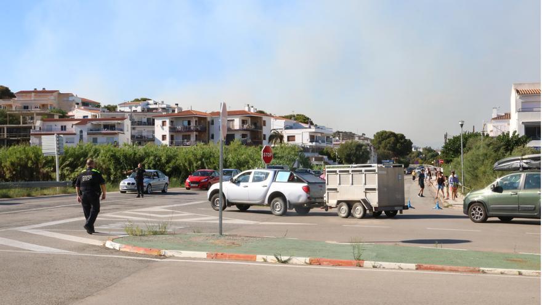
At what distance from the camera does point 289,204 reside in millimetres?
21625

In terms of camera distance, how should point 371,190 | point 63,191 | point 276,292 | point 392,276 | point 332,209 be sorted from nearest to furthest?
point 276,292, point 392,276, point 371,190, point 332,209, point 63,191

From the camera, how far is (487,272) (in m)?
9.56

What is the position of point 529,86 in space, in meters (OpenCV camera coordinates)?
(30.41, -7.74, 68.44)

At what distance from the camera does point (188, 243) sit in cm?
1245

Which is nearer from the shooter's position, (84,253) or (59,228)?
(84,253)

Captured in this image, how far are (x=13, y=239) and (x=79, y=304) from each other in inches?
294

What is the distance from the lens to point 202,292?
7688 millimetres

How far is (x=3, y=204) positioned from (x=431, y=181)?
53806 millimetres

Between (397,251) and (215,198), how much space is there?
522 inches

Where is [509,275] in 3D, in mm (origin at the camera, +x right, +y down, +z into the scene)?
(3845, 1975, 9391)

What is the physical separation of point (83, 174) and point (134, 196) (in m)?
19.0

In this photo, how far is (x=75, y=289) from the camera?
797 cm

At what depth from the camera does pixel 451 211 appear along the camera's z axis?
2558 centimetres

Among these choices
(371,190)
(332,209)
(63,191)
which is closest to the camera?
(371,190)

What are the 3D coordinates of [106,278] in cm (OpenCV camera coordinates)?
(-249, 191, 881)

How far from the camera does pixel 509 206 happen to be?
1862 centimetres

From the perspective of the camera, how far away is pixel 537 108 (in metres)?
64.6

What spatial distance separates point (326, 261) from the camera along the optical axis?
33.8 feet

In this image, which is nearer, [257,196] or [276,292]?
[276,292]

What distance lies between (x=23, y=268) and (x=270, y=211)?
15.4 m

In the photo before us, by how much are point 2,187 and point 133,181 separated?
7541 millimetres

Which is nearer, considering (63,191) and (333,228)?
(333,228)
